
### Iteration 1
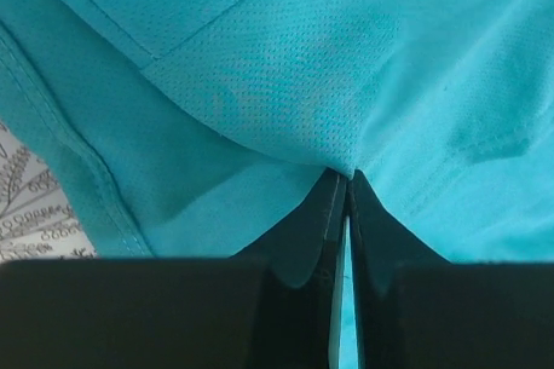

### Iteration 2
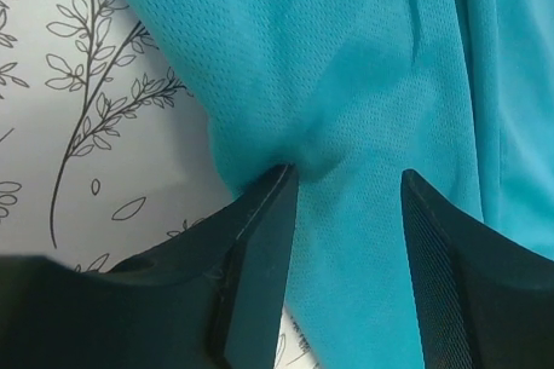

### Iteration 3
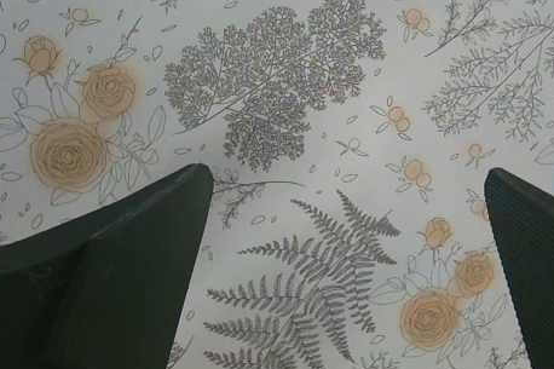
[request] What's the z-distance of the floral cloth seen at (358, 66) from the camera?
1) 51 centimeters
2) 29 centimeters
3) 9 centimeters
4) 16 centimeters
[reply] 2
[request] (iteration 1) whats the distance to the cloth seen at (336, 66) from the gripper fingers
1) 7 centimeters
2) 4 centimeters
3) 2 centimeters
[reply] 2
